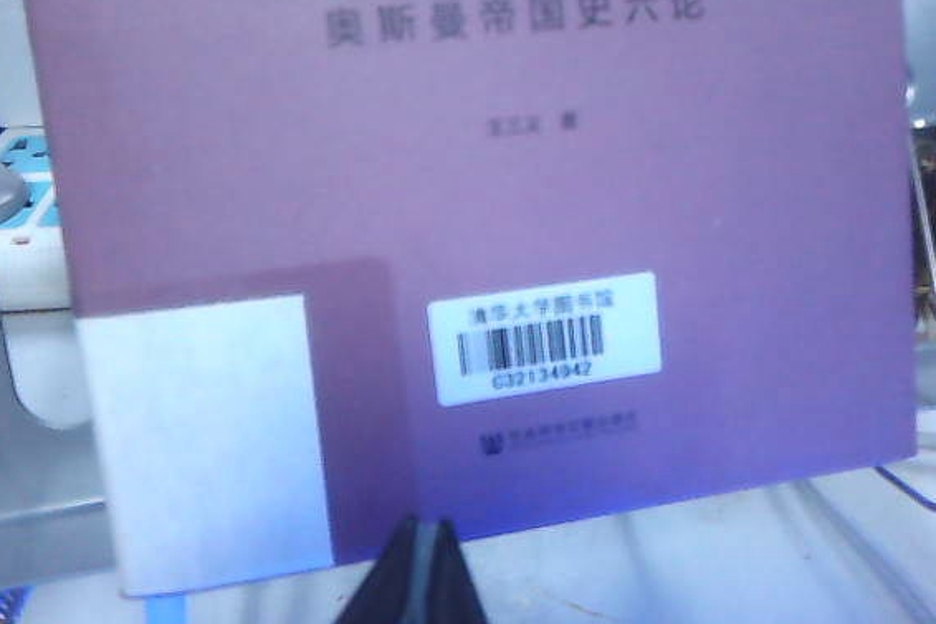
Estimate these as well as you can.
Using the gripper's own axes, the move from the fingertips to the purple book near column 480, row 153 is 0.006 m to the right, 0.031 m up and 0.048 m forward.
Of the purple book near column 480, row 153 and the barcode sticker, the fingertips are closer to the barcode sticker.
